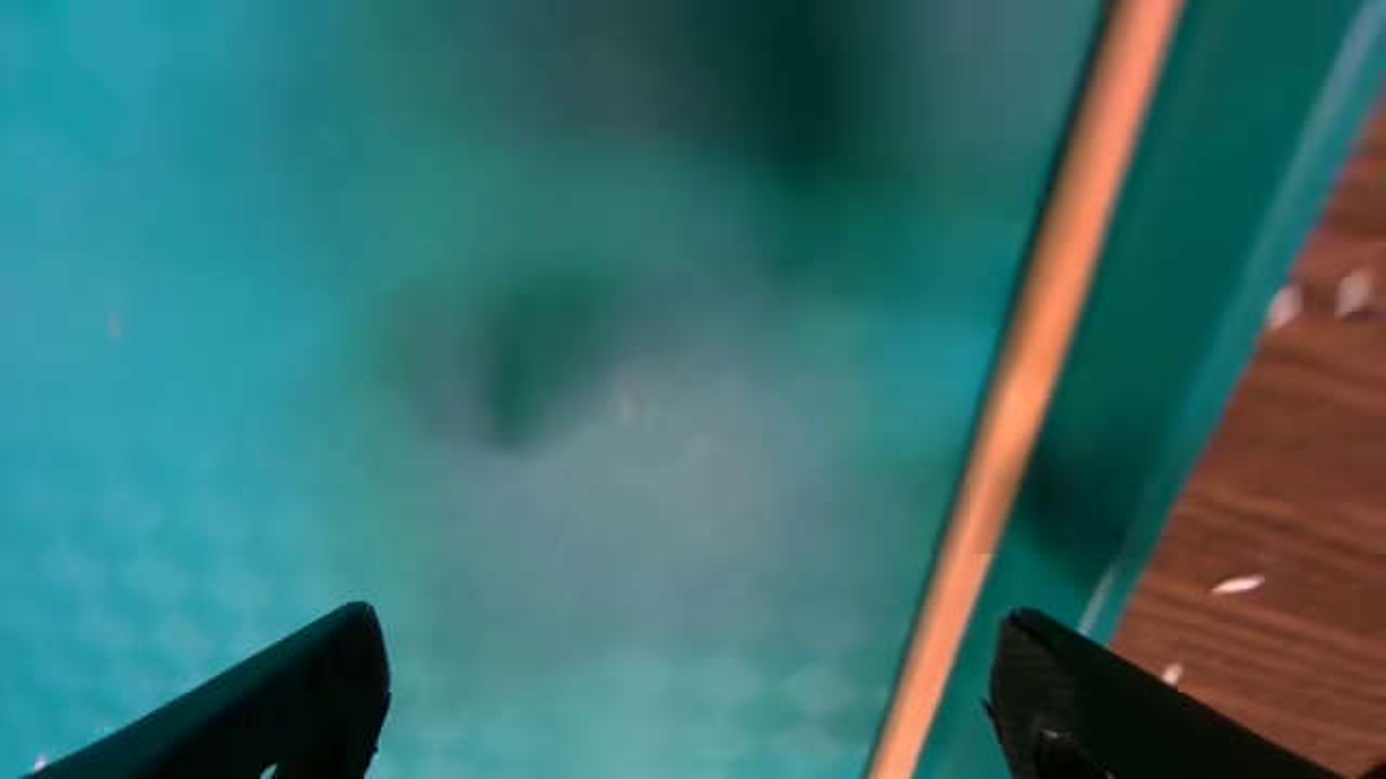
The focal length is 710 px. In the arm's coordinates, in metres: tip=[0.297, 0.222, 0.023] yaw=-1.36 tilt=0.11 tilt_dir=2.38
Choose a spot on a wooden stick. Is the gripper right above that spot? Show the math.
Wooden stick: pixel (1075, 213)
Spot straight below the gripper: (703, 512)
Error right in the picture ≈ 0.048 m
Error up in the picture ≈ 0.053 m
Picture right, in the arm's axes = (cos(yaw), sin(yaw)) = (cos(-1.36), sin(-1.36)) = (0.209, -0.978)
Picture up, in the arm's axes = (-sin(yaw), cos(yaw)) = (0.978, 0.209)
Move = error right · picture right + error up · picture up = 0.048 · (0.209, -0.978) + 0.053 · (0.978, 0.209) = (0.062, -0.036) m
New position = tip + move = (0.297, 0.222) + (0.062, -0.036) = (0.359, 0.186) m
Distance to move = √(0.062² + (-0.036)²) = 0.072 m
Lined up (within 0.02 m)? 0.072 ≥ 0.02, so no
